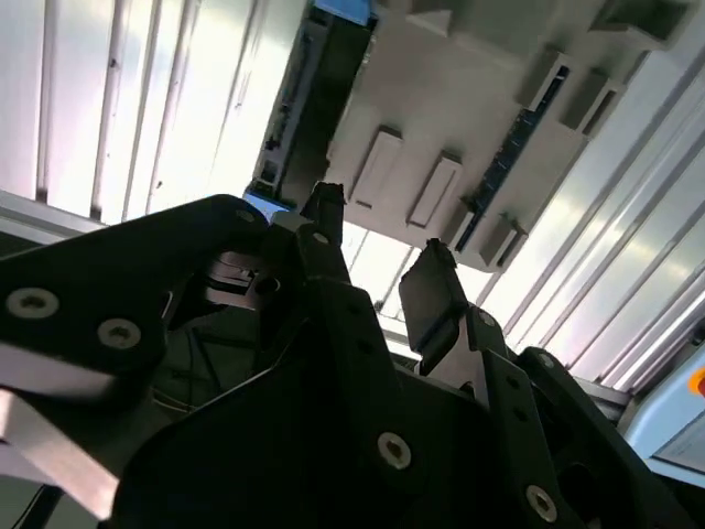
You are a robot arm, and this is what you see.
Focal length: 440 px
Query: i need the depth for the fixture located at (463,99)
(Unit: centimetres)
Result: About 28.9 centimetres.
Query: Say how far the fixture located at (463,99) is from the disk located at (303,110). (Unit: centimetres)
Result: About 17.4 centimetres.
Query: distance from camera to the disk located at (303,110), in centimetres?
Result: About 15.1 centimetres.
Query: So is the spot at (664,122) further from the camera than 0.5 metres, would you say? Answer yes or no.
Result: No.
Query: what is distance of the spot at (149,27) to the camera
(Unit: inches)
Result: About 10.8 inches.
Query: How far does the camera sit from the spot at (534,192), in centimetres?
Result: About 32.3 centimetres.
